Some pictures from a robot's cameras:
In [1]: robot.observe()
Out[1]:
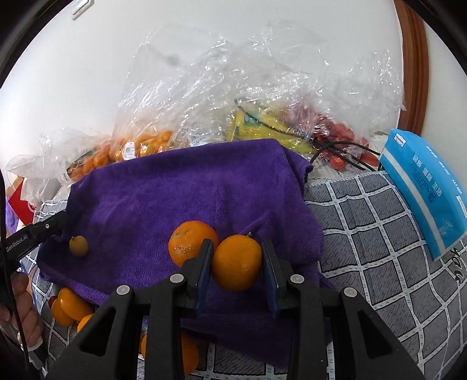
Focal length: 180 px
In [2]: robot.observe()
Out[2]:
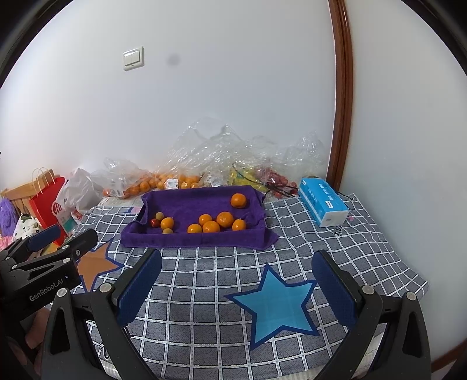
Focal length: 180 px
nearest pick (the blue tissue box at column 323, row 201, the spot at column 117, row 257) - The spot at column 117, row 257
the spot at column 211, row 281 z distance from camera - 32 centimeters
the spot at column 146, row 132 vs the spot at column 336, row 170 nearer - The spot at column 146, row 132
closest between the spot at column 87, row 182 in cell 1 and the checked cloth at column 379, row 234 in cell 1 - The checked cloth at column 379, row 234 in cell 1
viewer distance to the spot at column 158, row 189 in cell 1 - 23 centimeters
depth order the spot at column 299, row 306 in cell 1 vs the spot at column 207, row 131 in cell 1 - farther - The spot at column 207, row 131 in cell 1
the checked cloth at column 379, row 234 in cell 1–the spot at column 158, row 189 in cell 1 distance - 27 centimeters
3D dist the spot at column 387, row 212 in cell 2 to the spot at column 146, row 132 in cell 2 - 89 centimeters
